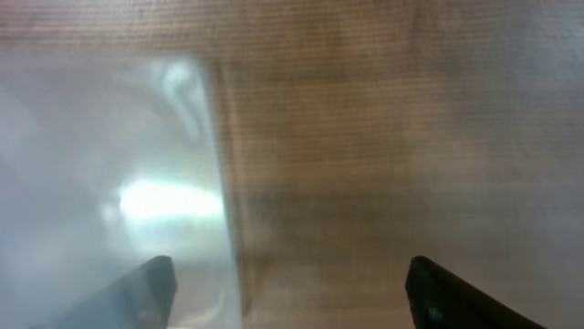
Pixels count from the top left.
**Is it the spot at column 329, row 73 or the spot at column 514, row 273 that's closer to the camera?**
spot at column 329, row 73

**what is distance of the spot at column 401, row 147 to the camera
(Unit: cm) Digits only.**
13.0

**What depth does the camera see the spot at column 109, row 182 at (cm)? Digits only.**
14.4

**Compute the depth of the spot at column 516, row 158 in camera coordinates. (Unit: cm) Digits only.**
13.0

**Which is at a greater distance from the camera, the spot at column 200, row 42 or the spot at column 246, row 278?**
spot at column 246, row 278

